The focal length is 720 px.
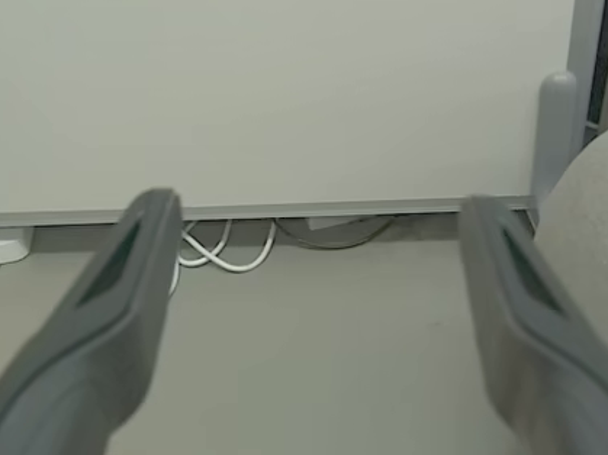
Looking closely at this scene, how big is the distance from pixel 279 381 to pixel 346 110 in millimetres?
301

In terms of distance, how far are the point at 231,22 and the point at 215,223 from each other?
12.92 inches

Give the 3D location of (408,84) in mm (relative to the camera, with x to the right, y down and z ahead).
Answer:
(113, -156, 755)

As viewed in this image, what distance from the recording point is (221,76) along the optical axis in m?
0.764

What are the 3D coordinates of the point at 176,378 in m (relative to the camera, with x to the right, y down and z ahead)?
(-0.135, 0.159, 0.763)

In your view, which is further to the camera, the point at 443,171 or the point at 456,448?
the point at 443,171

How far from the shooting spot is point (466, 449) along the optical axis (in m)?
0.665

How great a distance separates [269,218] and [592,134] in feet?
1.293

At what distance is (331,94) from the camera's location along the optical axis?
76.8cm

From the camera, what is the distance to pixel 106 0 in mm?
720

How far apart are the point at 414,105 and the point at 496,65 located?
9.8 centimetres

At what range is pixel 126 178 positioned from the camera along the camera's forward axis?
0.853 meters

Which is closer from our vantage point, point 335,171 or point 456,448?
point 456,448

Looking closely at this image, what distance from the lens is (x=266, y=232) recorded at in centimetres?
95.1

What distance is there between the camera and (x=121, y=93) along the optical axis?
2.579 ft

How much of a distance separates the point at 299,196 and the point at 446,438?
0.328 m

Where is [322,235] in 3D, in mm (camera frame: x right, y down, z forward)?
(24, 9, 932)

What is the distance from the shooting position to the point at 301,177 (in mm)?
839

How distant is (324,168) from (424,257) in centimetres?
17.6

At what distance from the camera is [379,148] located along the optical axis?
0.807 metres

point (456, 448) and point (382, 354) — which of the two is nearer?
point (456, 448)
